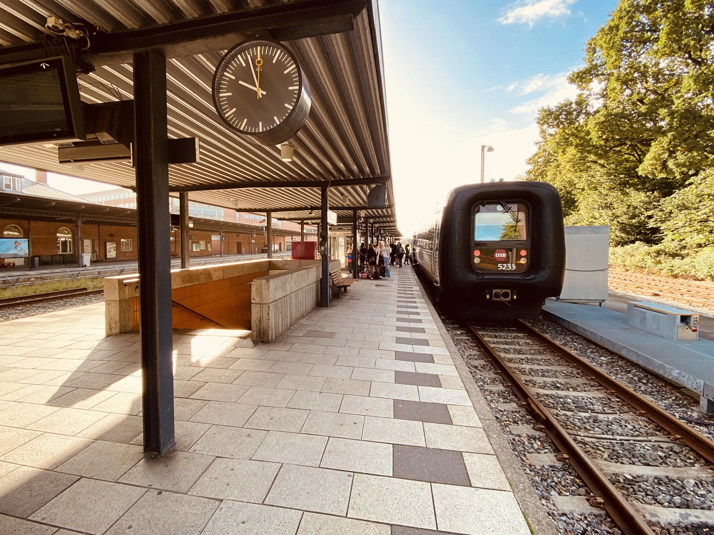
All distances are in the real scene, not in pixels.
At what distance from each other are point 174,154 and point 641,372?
6.84 metres

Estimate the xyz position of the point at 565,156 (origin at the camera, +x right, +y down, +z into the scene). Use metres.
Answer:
(11.83, -6.45, 19.82)

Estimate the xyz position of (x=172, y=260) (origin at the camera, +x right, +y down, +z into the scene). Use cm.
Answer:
(-1744, -70, 3028)

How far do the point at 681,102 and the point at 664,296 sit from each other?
833 cm

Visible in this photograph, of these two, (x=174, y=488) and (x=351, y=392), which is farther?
(x=351, y=392)

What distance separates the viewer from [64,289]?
12897 millimetres

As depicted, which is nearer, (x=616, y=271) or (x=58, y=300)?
(x=58, y=300)

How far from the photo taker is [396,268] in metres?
26.3

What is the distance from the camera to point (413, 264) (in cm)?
2766

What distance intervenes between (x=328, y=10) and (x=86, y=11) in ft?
6.21

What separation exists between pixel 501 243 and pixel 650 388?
3.21 metres

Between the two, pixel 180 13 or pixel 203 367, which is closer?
pixel 180 13

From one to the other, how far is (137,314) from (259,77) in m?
5.61

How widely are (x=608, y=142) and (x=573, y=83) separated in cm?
409

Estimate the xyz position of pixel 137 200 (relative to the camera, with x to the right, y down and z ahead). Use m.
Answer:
(-1.81, -0.55, 2.61)

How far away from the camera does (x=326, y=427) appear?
10.3ft

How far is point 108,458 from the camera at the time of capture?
102 inches

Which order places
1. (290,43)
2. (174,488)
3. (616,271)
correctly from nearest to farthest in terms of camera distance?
(174,488) → (290,43) → (616,271)

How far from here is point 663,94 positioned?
15916 millimetres

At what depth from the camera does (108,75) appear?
152 inches

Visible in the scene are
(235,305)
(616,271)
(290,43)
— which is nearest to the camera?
(290,43)

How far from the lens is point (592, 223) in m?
20.6

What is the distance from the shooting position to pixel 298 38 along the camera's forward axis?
2.64 meters
